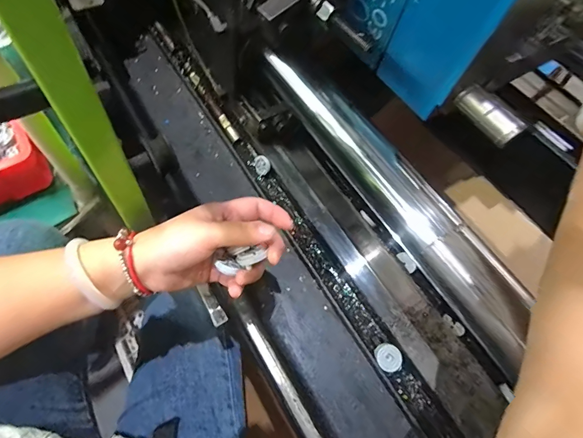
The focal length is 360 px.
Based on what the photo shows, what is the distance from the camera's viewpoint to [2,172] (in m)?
0.451

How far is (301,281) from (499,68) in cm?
33.7

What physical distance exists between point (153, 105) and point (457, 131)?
2.049 ft

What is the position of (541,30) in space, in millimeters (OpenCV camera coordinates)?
(265, -204, 394)

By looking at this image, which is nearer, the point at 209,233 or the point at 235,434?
the point at 209,233

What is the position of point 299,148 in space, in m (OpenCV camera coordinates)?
(0.011, -0.118, 0.584)

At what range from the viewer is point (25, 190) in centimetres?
50.3

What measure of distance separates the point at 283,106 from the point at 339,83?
0.257 m

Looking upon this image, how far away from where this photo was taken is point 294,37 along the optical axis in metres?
0.438

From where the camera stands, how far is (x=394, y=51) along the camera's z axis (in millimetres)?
401

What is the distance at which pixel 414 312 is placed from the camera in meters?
0.472

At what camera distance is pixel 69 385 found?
0.391 metres

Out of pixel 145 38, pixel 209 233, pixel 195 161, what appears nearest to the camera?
pixel 209 233

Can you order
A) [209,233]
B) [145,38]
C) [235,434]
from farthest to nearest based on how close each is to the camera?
[145,38] → [235,434] → [209,233]

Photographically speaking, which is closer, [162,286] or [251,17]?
[162,286]

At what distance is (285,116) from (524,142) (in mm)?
520

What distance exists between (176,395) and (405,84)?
477 millimetres

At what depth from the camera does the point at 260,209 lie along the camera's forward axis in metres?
0.325

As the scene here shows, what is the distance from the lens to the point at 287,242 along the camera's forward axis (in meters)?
0.505

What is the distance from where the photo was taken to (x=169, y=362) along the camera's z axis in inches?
19.47

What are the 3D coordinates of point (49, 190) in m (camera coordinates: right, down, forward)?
(-0.379, -0.045, 0.527)

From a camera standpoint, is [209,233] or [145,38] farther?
[145,38]

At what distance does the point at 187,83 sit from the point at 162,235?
417 mm
